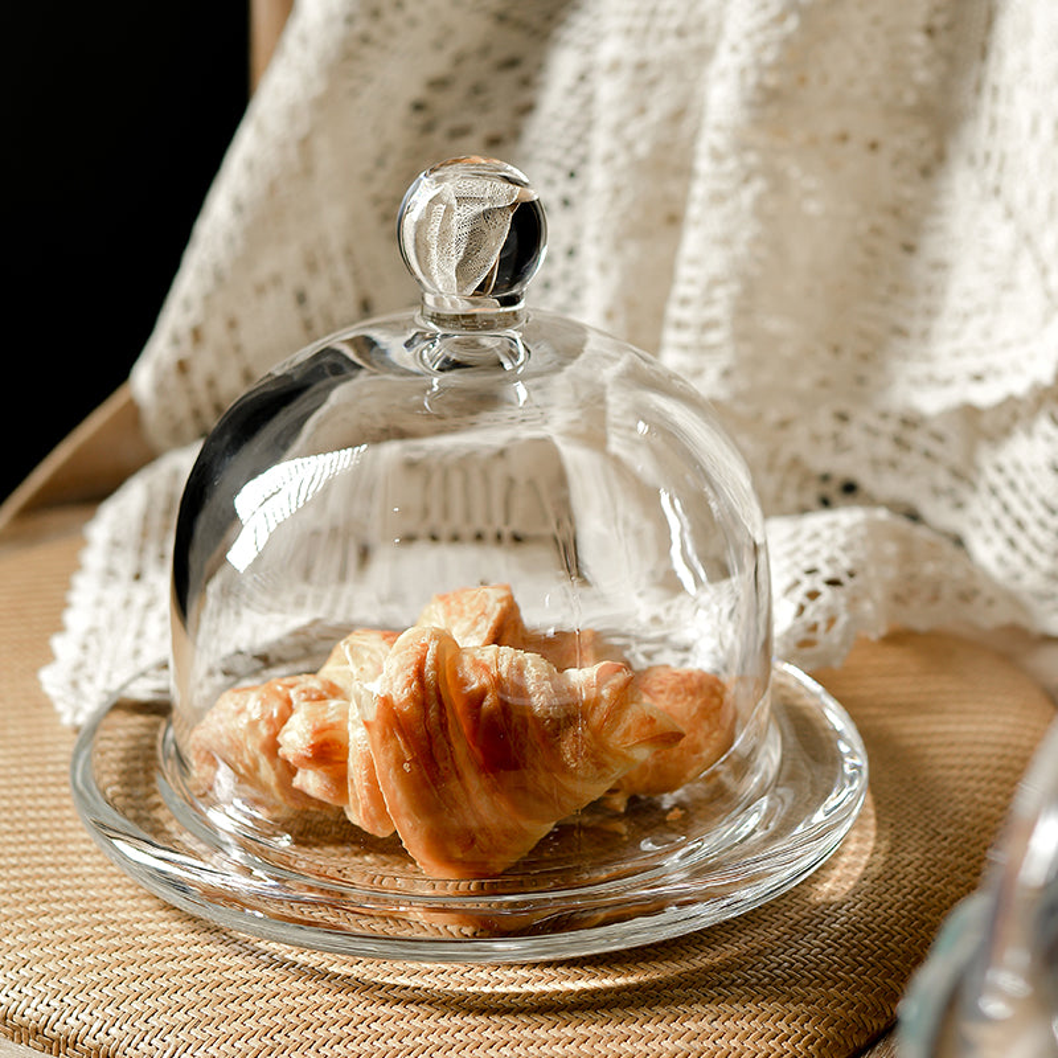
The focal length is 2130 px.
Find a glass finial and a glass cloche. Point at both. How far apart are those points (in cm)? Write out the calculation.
Glass finial: at (472, 237), depth ≈ 52.9 cm
Glass cloche: at (478, 640), depth ≈ 53.8 cm
Gap in the image plane ≈ 10.0 cm
Depth gap = 53.8 − 52.9 = 0.9 cm
Distance = √(gap in the image plane² + depth gap²) = √(10.0² + 0.9²) = 10.0 cm
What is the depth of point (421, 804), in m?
0.504
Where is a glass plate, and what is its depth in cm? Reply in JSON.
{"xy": [468, 914], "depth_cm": 49.4}
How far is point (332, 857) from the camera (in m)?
0.526
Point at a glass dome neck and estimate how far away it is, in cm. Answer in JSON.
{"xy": [471, 312], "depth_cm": 54.7}
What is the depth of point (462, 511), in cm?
66.9
